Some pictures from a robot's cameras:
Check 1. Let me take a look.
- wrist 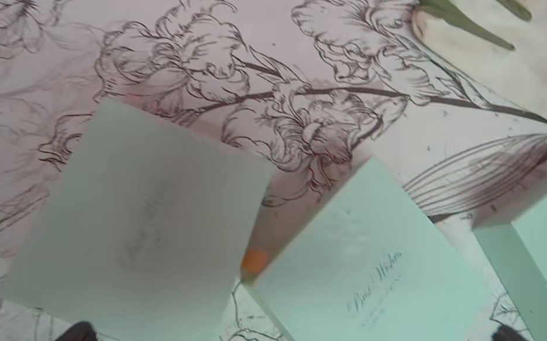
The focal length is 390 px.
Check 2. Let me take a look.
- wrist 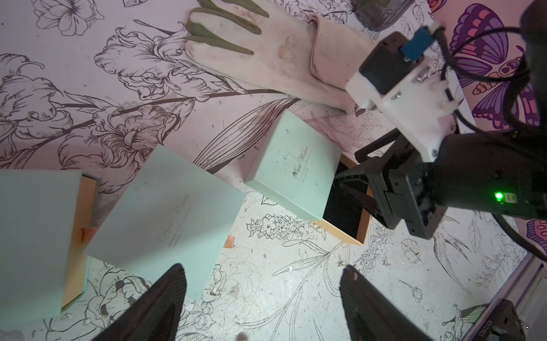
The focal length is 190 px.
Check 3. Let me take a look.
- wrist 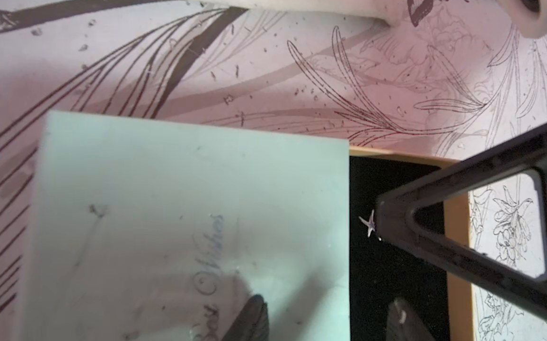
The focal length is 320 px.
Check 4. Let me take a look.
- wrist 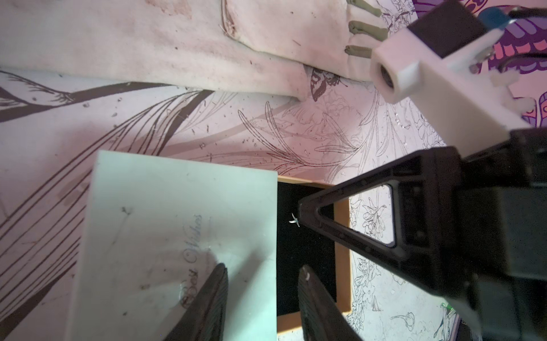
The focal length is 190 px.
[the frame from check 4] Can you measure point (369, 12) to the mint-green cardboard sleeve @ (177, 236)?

0.341 m.

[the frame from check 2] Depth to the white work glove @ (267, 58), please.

0.264 m.

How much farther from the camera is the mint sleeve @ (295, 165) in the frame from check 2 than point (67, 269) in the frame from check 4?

0.122 m.

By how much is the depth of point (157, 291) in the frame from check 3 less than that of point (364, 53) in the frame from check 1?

0.178 m.

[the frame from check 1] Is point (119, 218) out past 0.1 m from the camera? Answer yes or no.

Yes.

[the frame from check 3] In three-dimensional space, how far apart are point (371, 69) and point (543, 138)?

0.097 m.

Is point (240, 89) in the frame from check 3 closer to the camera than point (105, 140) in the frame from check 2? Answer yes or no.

Yes.

